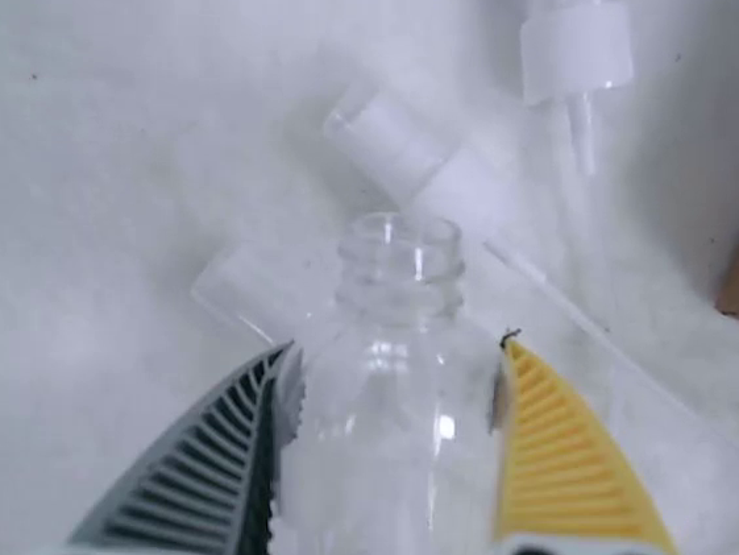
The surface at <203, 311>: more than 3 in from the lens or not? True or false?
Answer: True
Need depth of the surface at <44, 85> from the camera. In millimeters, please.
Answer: The surface at <44, 85> sits about 136 mm away.
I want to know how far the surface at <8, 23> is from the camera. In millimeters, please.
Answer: It's about 134 mm away.
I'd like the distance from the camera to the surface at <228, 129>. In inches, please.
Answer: The camera is 5.4 in from the surface at <228, 129>.
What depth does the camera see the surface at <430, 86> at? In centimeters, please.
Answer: Its depth is about 13.7 cm.
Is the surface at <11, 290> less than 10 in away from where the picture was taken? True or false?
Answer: True
